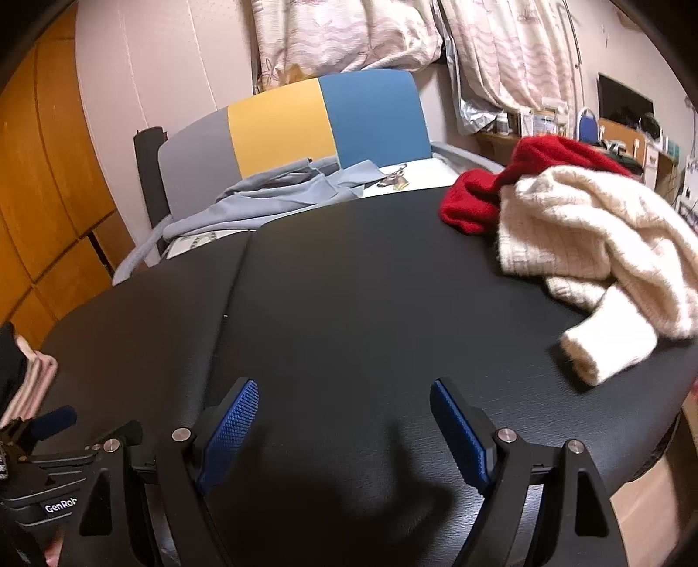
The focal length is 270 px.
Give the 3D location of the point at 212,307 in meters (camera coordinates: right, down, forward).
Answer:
(-0.180, 0.005, 0.340)

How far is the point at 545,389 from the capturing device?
15.5 cm

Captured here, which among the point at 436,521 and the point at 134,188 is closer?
the point at 436,521

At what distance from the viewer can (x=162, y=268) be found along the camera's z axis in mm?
515

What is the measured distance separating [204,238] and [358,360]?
30.69 inches

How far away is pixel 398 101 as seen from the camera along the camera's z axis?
32.58 inches

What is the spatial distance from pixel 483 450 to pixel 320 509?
0.127m

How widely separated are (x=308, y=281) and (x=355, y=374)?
154 mm

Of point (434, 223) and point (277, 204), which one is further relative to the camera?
point (277, 204)

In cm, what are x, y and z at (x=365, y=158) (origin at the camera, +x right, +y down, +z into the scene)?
(8.5, -55.6, 92.2)

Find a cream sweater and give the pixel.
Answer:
(589, 245)

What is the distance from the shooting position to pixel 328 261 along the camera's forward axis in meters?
0.359

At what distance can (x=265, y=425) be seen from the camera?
192 mm

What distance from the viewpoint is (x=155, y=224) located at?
1.036 metres

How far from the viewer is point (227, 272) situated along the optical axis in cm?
40.4

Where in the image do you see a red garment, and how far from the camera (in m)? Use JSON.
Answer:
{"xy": [480, 204], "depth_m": 0.344}

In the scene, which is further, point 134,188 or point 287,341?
point 134,188

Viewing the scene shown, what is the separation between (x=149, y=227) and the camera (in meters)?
1.232

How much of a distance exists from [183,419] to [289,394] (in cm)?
11.2
